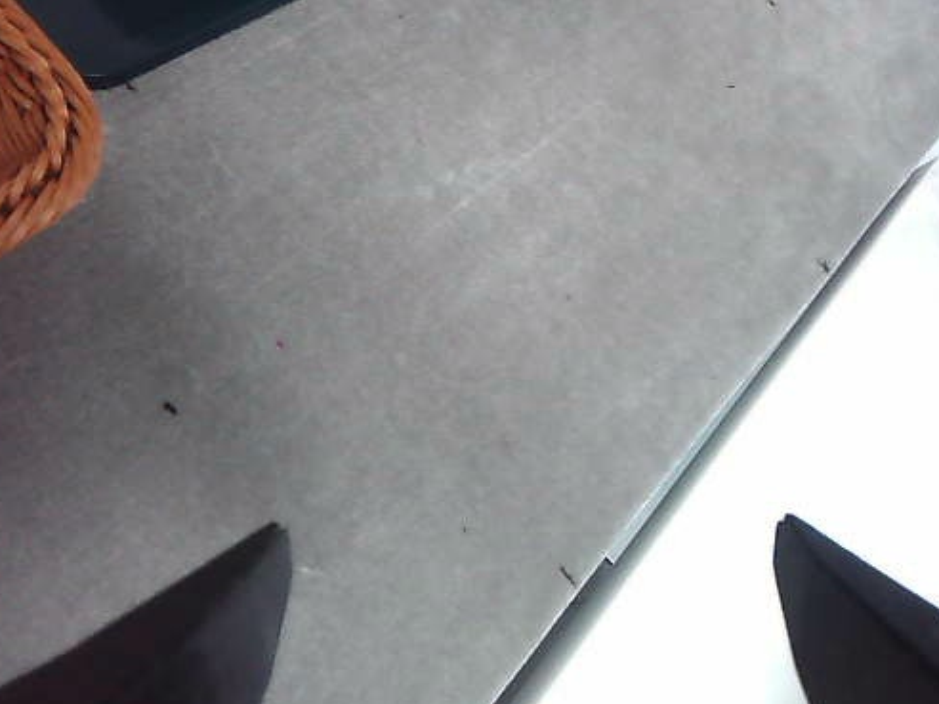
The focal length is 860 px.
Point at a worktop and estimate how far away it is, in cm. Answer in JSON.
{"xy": [483, 258], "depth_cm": 36.4}
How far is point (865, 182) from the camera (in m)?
0.481
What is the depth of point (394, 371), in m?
0.333
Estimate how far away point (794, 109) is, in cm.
47.6
